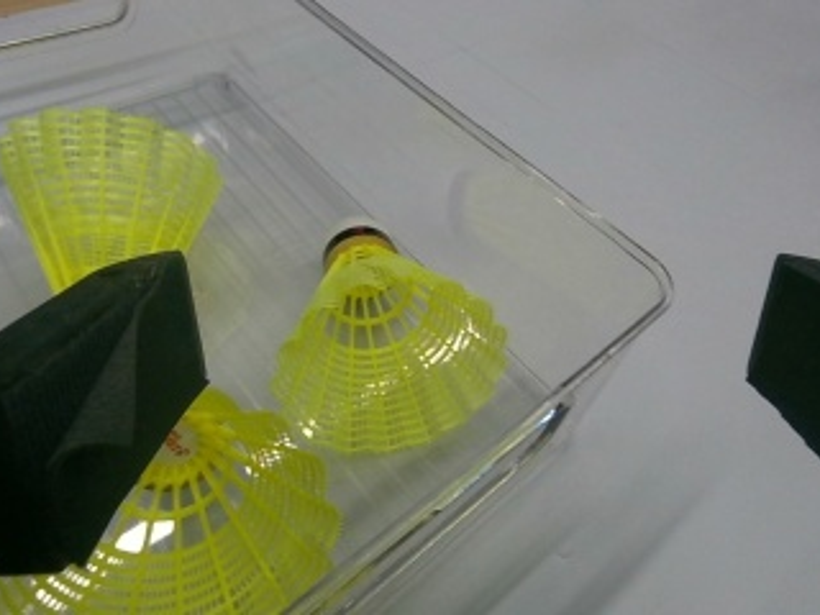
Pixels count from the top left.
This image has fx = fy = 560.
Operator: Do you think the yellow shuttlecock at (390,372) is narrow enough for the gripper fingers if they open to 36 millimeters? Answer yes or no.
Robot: No.
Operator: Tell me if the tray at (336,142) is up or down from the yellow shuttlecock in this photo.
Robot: up
